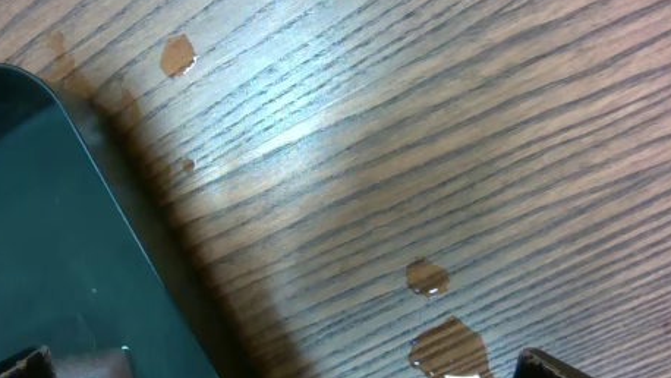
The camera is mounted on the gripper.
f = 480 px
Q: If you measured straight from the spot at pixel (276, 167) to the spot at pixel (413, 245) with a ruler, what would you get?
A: 2.3 inches
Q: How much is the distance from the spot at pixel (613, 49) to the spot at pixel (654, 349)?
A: 4.2 inches
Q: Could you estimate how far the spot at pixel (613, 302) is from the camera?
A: 7.1 inches
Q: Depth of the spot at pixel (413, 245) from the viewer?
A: 7.0 inches
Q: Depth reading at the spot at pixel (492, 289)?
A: 7.0 inches
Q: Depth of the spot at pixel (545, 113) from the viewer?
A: 6.7 inches
